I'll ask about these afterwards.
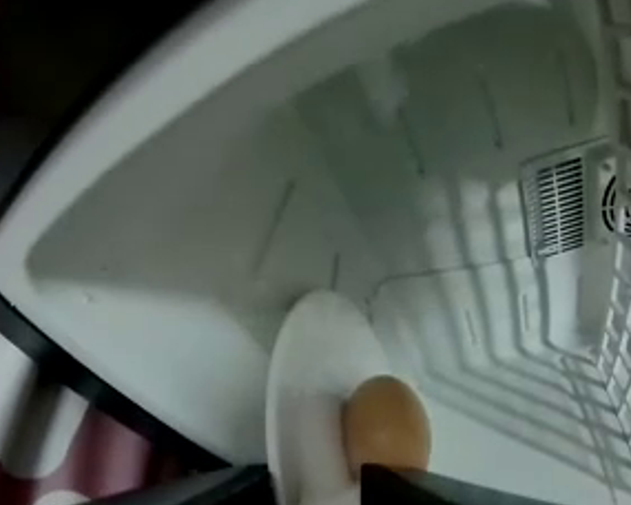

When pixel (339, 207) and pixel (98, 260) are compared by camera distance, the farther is pixel (339, 207).
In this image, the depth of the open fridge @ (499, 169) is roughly 24 centimetres.
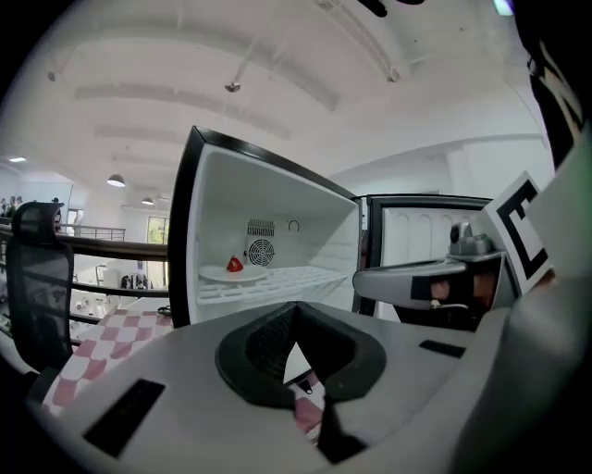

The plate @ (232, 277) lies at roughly 24 centimetres from the camera.
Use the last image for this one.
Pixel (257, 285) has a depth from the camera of 26 centimetres.
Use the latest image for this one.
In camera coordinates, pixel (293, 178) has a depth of 23 centimetres.
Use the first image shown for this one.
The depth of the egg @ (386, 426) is 12 centimetres.
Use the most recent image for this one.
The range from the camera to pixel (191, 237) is 14 centimetres.
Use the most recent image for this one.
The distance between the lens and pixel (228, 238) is 35 centimetres.
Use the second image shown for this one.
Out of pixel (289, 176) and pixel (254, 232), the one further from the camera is pixel (254, 232).
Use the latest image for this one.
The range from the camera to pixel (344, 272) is 39 centimetres.
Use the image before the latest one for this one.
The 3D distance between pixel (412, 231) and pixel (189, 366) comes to 23 centimetres.
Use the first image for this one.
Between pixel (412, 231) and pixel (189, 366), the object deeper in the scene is pixel (412, 231).
